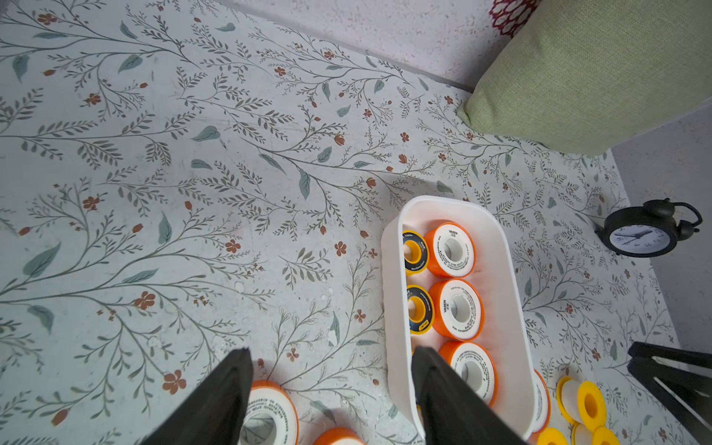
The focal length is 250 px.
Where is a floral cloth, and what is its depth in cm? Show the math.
Position in the image: (218, 152)
Opposite edges: (344, 49), (344, 425)
Apparent size = 425 − 49 = 376 px
Physical size ≈ 48.0 cm
Depth = focal length × physical size ÷ apparent size = 250 × 48.0 ÷ 376 = 31.9 cm
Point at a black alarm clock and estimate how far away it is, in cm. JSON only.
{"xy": [624, 230], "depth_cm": 45.7}
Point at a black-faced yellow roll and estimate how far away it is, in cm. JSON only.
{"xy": [416, 252], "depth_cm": 32.5}
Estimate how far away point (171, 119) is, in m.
0.287
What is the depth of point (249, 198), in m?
0.291
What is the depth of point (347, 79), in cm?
38.9
